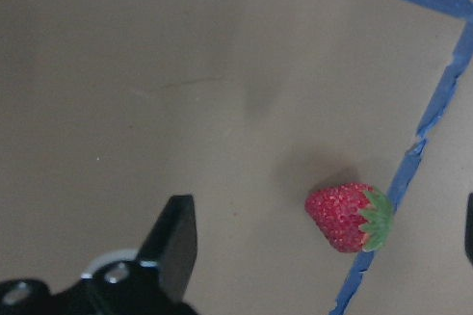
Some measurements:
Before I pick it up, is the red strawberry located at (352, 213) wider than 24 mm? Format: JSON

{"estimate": true}

